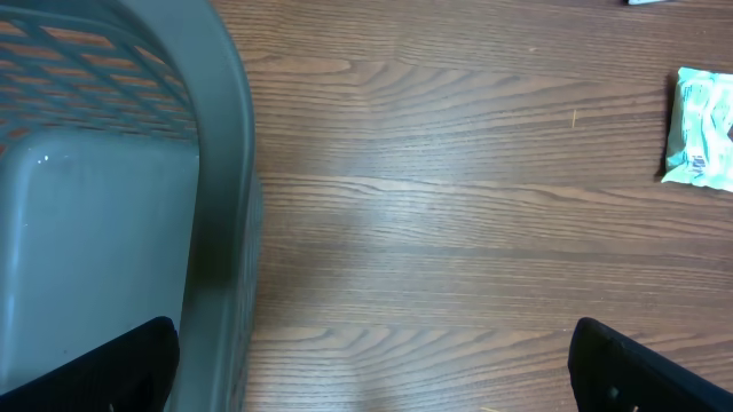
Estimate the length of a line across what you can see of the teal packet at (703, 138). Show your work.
Physical size ≈ 12.2 cm
Edges: (697, 186), (712, 74)
Size in the image = √((712 - 697)² + (186 - 74)²) = 113 px
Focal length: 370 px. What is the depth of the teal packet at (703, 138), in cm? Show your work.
Distance = focal length · physical size / size in the image = 370 · 12.2 / 113 = 39.9 cm
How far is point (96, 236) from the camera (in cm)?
35.6
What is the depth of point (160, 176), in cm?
36.3
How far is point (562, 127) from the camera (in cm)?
41.4
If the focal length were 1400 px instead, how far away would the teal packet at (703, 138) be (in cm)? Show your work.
Distance = focal length · physical size / size in the image = 1400 · 12.2 / 113 = 151.2 cm
